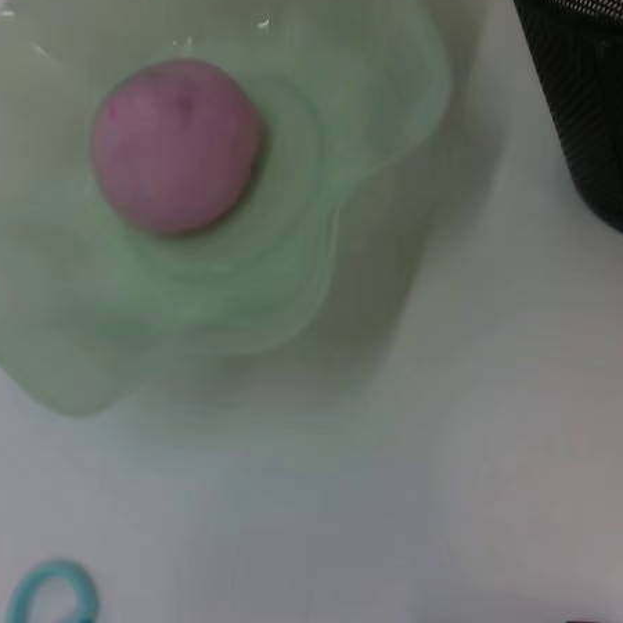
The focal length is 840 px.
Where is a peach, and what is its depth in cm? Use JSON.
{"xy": [176, 144], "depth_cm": 29.0}
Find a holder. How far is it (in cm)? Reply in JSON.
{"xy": [618, 97], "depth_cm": 18.0}
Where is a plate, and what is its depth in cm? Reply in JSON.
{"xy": [15, 277], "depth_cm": 31.9}
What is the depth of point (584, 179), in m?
0.242
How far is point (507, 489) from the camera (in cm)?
24.1
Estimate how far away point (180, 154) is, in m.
0.291
